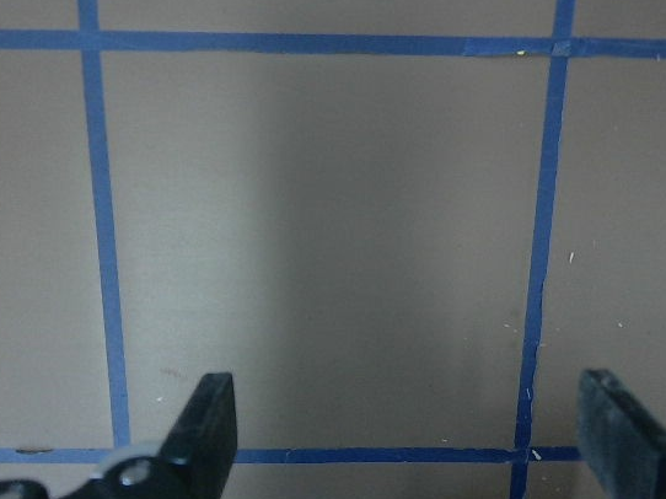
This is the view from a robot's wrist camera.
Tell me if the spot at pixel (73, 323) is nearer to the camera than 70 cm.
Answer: Yes
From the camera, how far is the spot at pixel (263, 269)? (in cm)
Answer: 32.2
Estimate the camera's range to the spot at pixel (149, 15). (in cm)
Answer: 29.4
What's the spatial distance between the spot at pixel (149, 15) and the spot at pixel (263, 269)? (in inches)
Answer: 5.7
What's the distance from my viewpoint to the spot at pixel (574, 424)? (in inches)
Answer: 13.2
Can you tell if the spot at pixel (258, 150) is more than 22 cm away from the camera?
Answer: Yes
